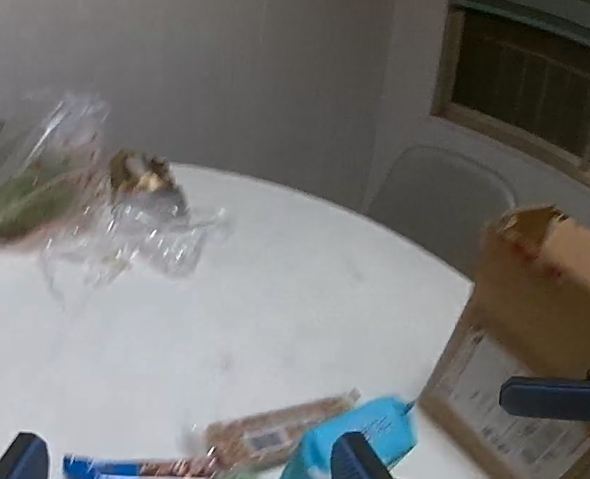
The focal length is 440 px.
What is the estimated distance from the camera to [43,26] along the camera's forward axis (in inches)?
33.70

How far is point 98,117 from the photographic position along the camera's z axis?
484mm

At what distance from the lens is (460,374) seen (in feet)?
1.034

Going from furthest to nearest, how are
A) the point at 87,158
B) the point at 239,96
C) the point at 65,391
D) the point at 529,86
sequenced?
1. the point at 529,86
2. the point at 239,96
3. the point at 87,158
4. the point at 65,391

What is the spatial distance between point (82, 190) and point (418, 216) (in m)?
0.928

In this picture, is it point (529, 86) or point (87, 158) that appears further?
point (529, 86)

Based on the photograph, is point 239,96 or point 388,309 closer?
point 388,309

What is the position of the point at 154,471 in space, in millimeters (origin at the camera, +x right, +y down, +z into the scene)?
(-83, 143, 233)

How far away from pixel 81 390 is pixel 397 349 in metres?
0.301

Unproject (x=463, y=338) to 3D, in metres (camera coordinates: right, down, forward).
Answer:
(0.131, 0.068, 0.310)

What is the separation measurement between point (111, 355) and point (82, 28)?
956 millimetres

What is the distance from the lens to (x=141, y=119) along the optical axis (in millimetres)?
1178

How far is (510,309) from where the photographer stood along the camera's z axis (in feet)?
0.892

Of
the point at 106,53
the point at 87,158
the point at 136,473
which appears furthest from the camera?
the point at 106,53

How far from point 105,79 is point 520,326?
1118mm

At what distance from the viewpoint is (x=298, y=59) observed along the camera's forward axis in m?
1.541

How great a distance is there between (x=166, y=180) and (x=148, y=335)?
263 mm

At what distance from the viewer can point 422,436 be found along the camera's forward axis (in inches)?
12.84

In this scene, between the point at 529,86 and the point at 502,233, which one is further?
the point at 529,86

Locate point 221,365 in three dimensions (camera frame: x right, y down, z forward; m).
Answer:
(-0.061, 0.107, 0.356)

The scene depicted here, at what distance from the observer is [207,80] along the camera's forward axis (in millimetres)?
1292

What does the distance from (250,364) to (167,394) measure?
0.080 metres

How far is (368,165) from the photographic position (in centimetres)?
217.8
